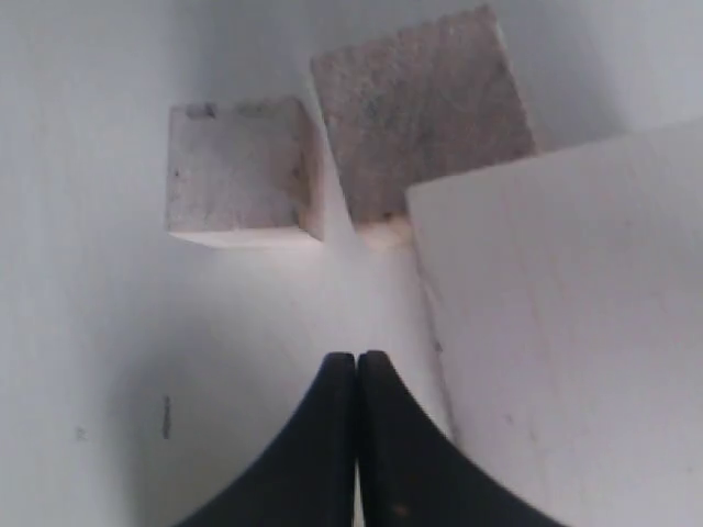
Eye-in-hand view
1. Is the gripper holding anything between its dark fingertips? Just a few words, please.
No, nothing held
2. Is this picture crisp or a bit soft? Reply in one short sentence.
The picture is a bit soft and blurry, without crisp detail.
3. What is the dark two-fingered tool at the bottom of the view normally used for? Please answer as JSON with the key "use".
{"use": "gripping and picking up objects"}
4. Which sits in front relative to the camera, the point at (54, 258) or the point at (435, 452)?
the point at (435, 452)
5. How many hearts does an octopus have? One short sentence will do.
An octopus has three hearts.
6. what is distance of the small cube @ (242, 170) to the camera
15.7 cm
